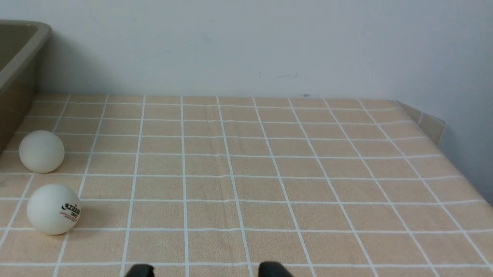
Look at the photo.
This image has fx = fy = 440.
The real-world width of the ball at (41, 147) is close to 1.6 inches.
